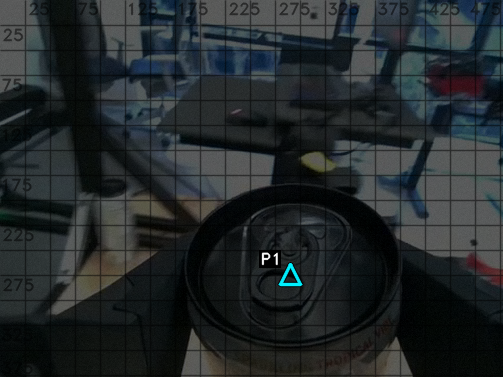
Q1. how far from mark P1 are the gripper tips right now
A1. 2.5 centimetres

